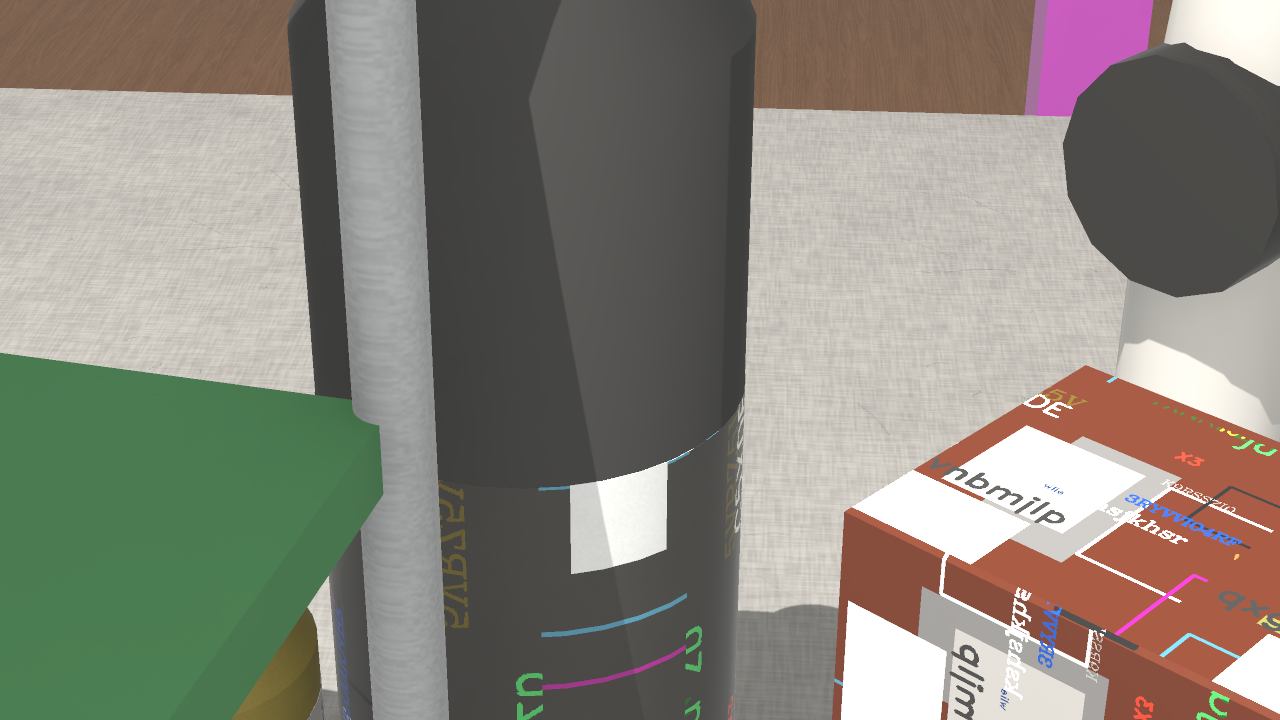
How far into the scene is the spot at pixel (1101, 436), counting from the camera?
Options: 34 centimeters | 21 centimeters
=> 34 centimeters
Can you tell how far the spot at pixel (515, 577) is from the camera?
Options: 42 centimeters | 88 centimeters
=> 42 centimeters
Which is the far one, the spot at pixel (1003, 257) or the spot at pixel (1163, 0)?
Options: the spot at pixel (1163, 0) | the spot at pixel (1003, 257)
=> the spot at pixel (1163, 0)
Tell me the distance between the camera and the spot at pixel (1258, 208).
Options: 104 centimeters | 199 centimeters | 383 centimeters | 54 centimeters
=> 54 centimeters
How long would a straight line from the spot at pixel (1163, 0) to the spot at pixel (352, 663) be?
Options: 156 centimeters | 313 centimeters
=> 313 centimeters
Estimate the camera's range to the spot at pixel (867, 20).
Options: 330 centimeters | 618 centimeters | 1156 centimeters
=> 330 centimeters
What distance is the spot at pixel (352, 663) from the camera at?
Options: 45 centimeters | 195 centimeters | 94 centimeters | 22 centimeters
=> 45 centimeters
